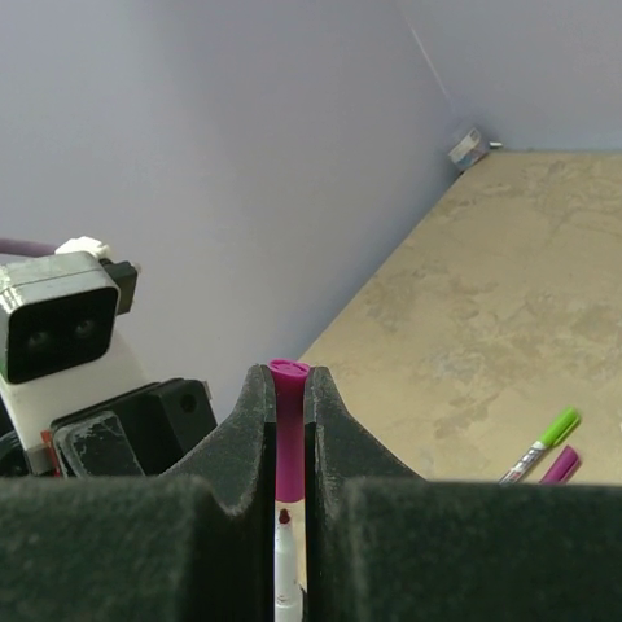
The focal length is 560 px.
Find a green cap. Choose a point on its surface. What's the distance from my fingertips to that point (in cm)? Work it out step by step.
Where the fingertips would meet: pixel (292, 378), depth: about 15.0 cm
Green cap: pixel (568, 420), depth: about 48.5 cm
Forward = object depth - fingertip depth = 48.5 - 15.0 = 33.5 cm
Right of the fingertips: about 23.7 cm
Down from the fingertips: about 7.3 cm
Distance = sqrt(forward^2 + right^2 + down^2) = sqrt(33.5^2 + 23.7^2 + 7.3^2) = 41.7 cm
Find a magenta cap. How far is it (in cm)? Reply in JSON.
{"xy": [289, 369], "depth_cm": 13.7}
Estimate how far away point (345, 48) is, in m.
0.763
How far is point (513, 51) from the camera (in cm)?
70.0
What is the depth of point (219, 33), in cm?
67.9
